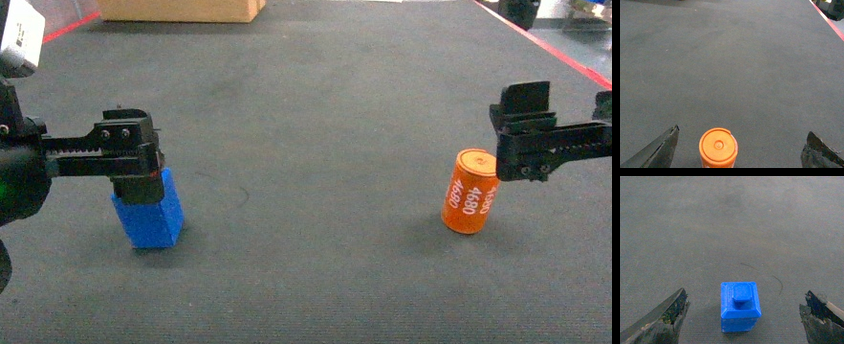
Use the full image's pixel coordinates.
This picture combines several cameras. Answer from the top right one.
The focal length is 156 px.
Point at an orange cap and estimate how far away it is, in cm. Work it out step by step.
Pixel: (718, 154)
Endpoints: (701, 158), (737, 151)
Span in the image = √((737 − 701)² + (158 − 151)²) = 37 px
Real span ≈ 4.2 cm
Distance from the camera = focal length × real span / span in the image = 156 × 4.2 / 37 = 17.7 cm
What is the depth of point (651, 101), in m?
0.325
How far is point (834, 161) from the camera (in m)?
0.075
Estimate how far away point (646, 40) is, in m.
0.520
